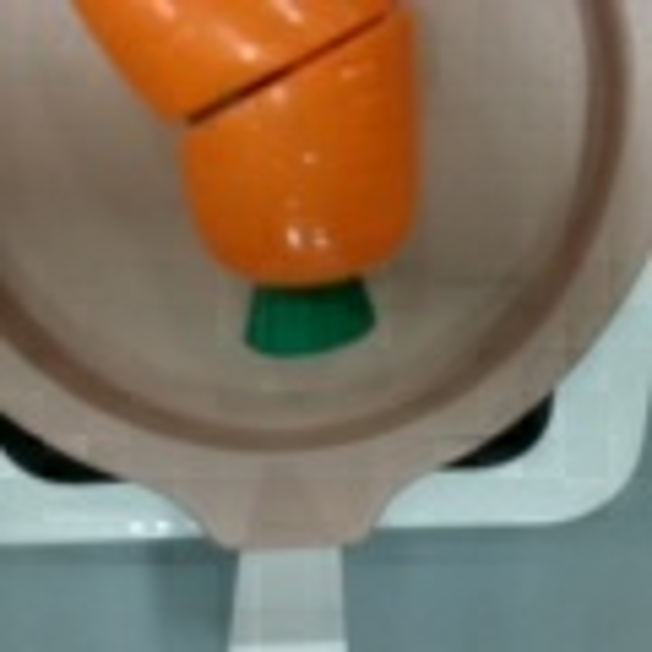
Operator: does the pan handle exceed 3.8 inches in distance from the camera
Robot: yes
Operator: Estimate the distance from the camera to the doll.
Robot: not found
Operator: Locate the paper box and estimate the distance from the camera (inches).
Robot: no paper box in view
